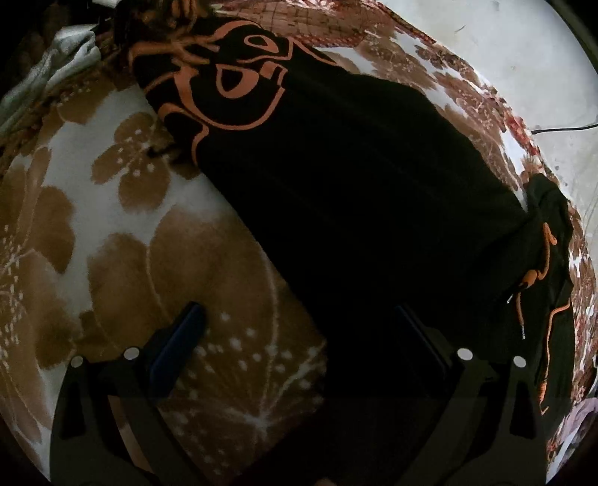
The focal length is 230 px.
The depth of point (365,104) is 0.162 meters.
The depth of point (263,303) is 0.110 meters.
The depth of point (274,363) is 0.102 meters.
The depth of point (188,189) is 0.117 meters.
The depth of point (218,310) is 0.103 meters.
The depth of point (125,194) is 0.105 meters.
